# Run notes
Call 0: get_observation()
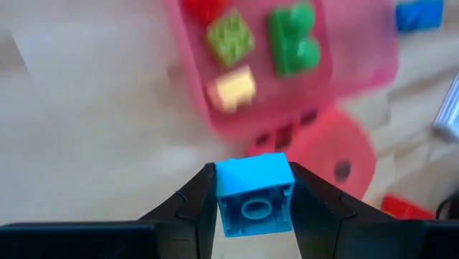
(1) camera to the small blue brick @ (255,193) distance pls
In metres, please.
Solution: roughly 0.097 m
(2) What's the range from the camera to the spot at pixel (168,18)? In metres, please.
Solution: roughly 0.197 m
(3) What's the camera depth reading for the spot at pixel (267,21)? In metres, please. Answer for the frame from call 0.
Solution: roughly 0.227 m
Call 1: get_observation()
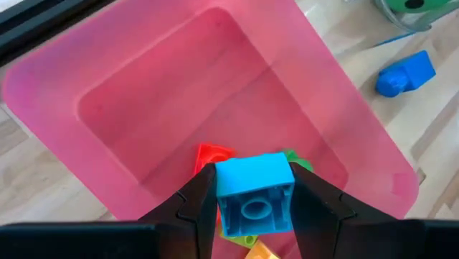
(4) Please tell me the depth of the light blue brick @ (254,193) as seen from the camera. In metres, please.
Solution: roughly 0.096 m
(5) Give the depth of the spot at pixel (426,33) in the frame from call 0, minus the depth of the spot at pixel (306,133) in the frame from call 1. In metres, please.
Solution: 0.073 m
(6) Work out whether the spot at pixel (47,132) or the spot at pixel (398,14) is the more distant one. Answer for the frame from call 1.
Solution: the spot at pixel (398,14)
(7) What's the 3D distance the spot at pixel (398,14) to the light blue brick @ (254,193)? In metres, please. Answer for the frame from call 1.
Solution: roughly 0.329 m
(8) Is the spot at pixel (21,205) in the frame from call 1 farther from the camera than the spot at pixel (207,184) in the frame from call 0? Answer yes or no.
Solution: yes
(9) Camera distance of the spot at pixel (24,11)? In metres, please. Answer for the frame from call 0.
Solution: roughly 0.163 m
